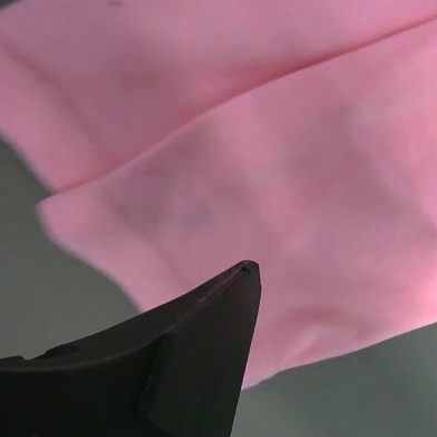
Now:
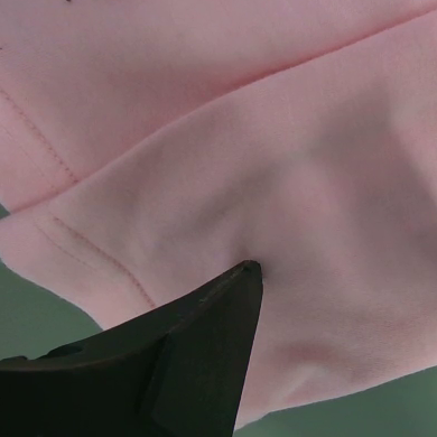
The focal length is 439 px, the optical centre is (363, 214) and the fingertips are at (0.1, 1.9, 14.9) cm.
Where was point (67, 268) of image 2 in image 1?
[108, 240]
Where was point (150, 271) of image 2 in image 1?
[179, 246]
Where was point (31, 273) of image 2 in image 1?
[76, 243]
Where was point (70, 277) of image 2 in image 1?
[109, 248]
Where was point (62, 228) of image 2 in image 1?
[105, 205]
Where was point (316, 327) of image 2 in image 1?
[323, 293]
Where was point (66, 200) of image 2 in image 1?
[110, 180]
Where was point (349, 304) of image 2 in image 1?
[350, 274]
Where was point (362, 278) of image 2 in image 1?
[363, 251]
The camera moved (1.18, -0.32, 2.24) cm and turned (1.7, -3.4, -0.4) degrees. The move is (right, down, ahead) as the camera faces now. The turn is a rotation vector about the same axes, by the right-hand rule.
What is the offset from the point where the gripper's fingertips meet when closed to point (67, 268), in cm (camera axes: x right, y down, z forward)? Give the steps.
Match in image 1: (108, 240)
Lens distortion: small
Corrected for the turn = (108, 240) rotated by (-1.7, 3.4, 0.4) degrees = (141, 250)
Disparity in x = 141 - 67 = 74 px
Pixels from centre = 141 - 363 = -222 px
Depth = (focal length · move right - pixels from centre · move ahead) / disparity = (439 · 1.18 - (-222) · 2.24) / 74 = (518.02 - (-497.28)) / 74 = 1015.3 / 74 = 13.7 cm
Right of the camera = (x - centre x) · depth / focal length = (67 - 363) · 13.7 / 439 = -9.2 cm
Down from the camera = (y - centre y) · depth / focal length = (268 - 214) · 13.7 / 439 = 1.7 cm
From the fingertips = (right, down, depth) - fingertips = (-9.2, 1.7, 13.7) - (0.1, 1.9, 14.9) = (-9.3, -0.2, -1.2) cm
Would the fingertips close on that exact spot? no
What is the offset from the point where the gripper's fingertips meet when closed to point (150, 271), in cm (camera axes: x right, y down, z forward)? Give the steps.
Match in image 1: (179, 246)
Lens distortion: small
Corrected for the turn = (179, 246) rotated by (-1.7, 3.4, 0.4) degrees = (208, 257)
Disparity in x = 208 - 150 = 58 px
Pixels from centre = 208 - 363 = -155 px
Depth = (focal length · move right - pixels from centre · move ahead) / disparity = (439 · 1.18 - (-155) · 2.24) / 58 = (518.02 - (-347.2)) / 58 = 865.22 / 58 = 14.9 cm
Right of the camera = (x - centre x) · depth / focal length = (150 - 363) · 14.9 / 439 = -7.2 cm
Down from the camera = (y - centre y) · depth / focal length = (271 - 214) · 14.9 / 439 = 1.9 cm
From the fingertips = (right, down, depth) - fingertips = (-7.2, 1.9, 14.9) - (0.1, 1.9, 14.9) = (-7.3, 0.0, 0.0) cm
Would the fingertips close on that exact spot? no
